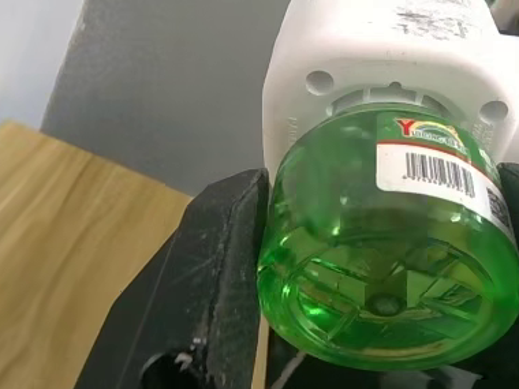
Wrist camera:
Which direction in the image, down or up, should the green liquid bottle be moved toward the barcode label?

up

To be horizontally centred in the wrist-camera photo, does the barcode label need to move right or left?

left

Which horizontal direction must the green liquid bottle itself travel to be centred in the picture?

left

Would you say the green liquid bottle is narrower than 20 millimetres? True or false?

false

